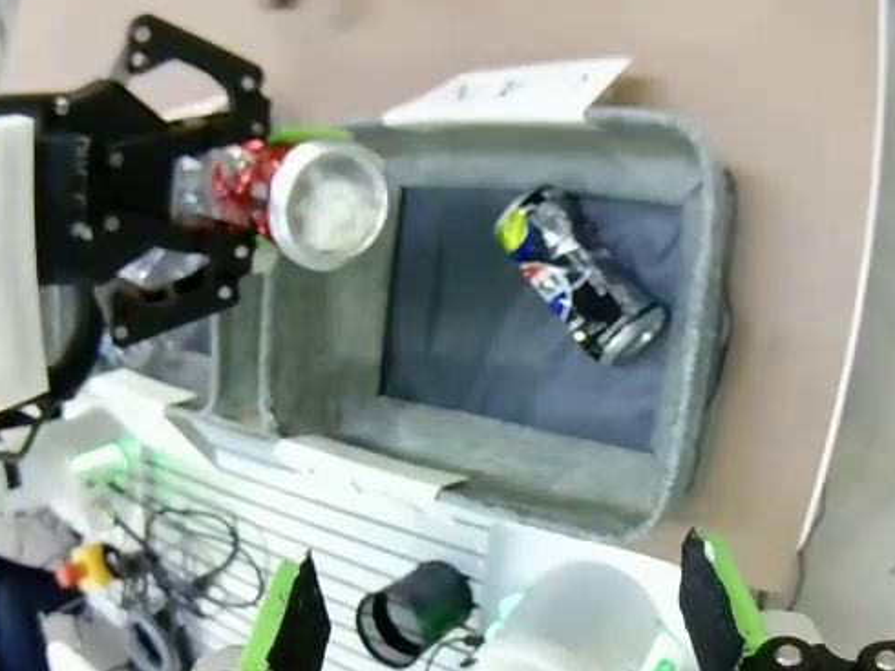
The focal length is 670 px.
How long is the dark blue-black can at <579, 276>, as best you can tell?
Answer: 0.119 m
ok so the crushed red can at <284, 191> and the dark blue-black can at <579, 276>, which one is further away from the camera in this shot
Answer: the dark blue-black can
